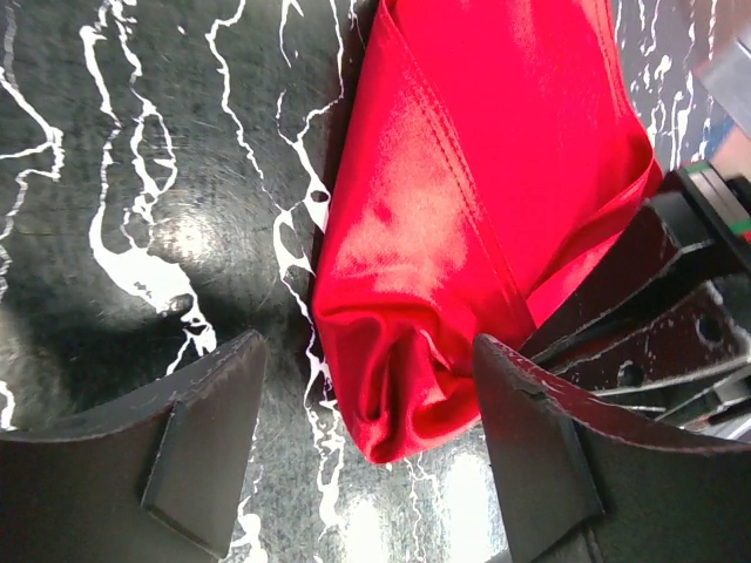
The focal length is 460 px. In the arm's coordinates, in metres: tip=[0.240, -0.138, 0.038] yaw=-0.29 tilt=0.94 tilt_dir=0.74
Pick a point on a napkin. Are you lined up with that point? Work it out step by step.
Napkin: at (471, 176)
Going straight down, the gripper lands at: (337, 333)
Offset right in the picture ≈ 0.071 m
Offset up in the picture ≈ 0.064 m
Picture right, in the arm's axes = (cos(yaw), sin(yaw)) = (cos(-0.29), sin(-0.29)) = (0.958, -0.286)
Picture up, in the arm's axes = (-sin(yaw), cos(yaw)) = (0.286, 0.958)
Move = offset right × picture right + offset up × picture up = 0.071 × (0.958, -0.286) + 0.064 × (0.286, 0.958) = (0.086, 0.041) m
Goal = tip + move = (0.240, -0.138) + (0.086, 0.041) = (0.326, -0.097) m
Length of the move = √(0.086² + 0.041²) = 0.095 m
Lined up (within 0.02 m)? 0.095 ≥ 0.02, so no
